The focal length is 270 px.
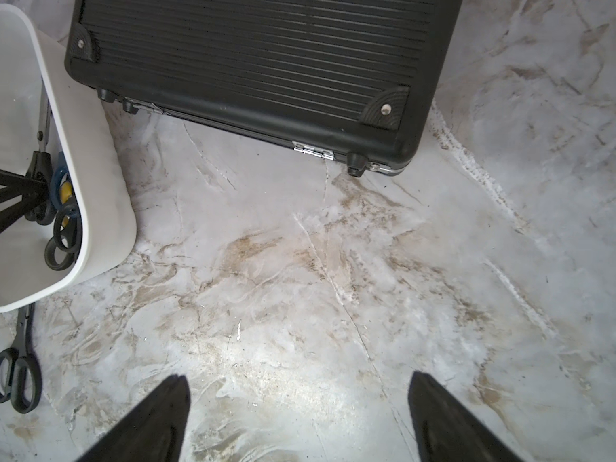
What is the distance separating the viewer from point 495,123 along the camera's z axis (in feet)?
0.697

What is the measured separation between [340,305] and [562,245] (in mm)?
170

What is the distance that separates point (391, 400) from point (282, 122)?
227 mm

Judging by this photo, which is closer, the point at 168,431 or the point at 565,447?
the point at 168,431

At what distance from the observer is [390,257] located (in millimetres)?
230

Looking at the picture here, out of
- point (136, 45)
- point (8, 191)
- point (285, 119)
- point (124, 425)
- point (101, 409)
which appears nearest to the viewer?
point (124, 425)

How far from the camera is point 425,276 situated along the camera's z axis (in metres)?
0.225

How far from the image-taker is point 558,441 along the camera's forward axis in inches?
8.14

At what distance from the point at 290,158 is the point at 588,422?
11.64 inches

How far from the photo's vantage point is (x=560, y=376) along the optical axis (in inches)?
8.11

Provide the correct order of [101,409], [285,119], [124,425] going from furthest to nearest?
[101,409] > [285,119] > [124,425]

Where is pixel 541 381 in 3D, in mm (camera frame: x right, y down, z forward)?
(176, 106, 208)

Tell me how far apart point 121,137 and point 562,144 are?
397 millimetres

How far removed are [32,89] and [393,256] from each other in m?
0.441

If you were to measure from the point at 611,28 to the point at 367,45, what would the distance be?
17.8 centimetres

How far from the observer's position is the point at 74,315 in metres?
0.305

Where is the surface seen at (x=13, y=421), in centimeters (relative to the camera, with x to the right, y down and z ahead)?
(-37.2, 22.4, 32.9)

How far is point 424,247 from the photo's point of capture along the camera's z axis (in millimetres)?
224

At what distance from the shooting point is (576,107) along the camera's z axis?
0.201 m

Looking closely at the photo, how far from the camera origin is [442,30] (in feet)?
0.534

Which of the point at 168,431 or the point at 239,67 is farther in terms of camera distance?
the point at 239,67

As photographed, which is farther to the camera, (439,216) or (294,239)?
(294,239)

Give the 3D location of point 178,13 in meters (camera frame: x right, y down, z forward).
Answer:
(-0.097, -0.152, 0.201)
